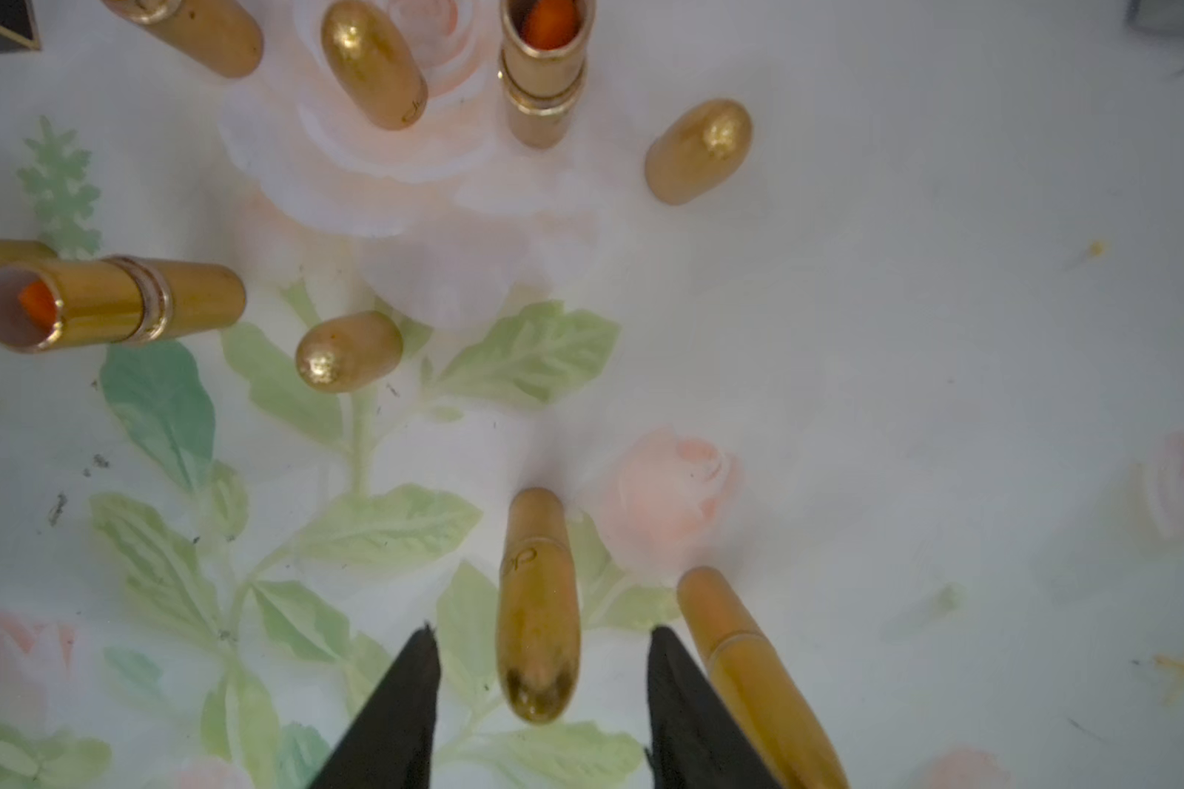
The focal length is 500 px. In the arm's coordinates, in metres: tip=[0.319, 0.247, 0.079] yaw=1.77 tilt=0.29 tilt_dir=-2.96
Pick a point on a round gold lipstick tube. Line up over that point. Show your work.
Round gold lipstick tube: pixel (536, 617)
Spot straight below the gripper: (544, 639)
Offset right in the picture ≈ -0.001 m
Offset up in the picture ≈ 0.001 m
Picture right, in the arm's axes = (cos(yaw), sin(yaw)) = (cos(1.77), sin(1.77)) = (-0.198, 0.980)
Picture up, in the arm's axes = (-sin(yaw), cos(yaw)) = (-0.980, -0.198)
Move = offset right × picture right + offset up × picture up = -0.001 × (-0.198, 0.980) + 0.001 × (-0.980, -0.198) = (-0.001, -0.001) m
Target = tip + move = (0.319, 0.247) + (-0.001, -0.001) = (0.318, 0.246) m
Length of the move = √((-0.001)² + (-0.001)²) = 0.001 m
Lined up to begin with (within 0.02 m)? 0.001 < 0.02, so yes
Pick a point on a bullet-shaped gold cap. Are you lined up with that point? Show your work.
Bullet-shaped gold cap: pixel (699, 152)
Spot straight below the gripper: (544, 639)
Offset right in the picture ≈ 0.036 m
Offset up in the picture ≈ 0.093 m
Picture right, in the arm's axes = (cos(yaw), sin(yaw)) = (cos(1.77), sin(1.77)) = (-0.198, 0.980)
Picture up, in the arm's axes = (-sin(yaw), cos(yaw)) = (-0.980, -0.198)
Move = offset right × picture right + offset up × picture up = 0.036 × (-0.198, 0.980) + 0.093 × (-0.980, -0.198) = (-0.098, 0.017) m
Target = tip + move = (0.319, 0.247) + (-0.098, 0.017) = (0.221, 0.264) m
Length of the move = √((-0.098)² + 0.017²) = 0.099 m
Lined up (within 0.02 m)? 0.099 ≥ 0.02, so no
